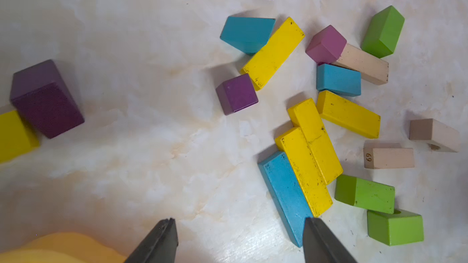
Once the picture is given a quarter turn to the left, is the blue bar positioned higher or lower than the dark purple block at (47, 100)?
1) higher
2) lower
1)
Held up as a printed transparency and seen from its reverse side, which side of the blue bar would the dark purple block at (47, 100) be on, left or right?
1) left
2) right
2)
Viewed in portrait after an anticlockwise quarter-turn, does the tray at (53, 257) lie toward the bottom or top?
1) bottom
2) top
1)
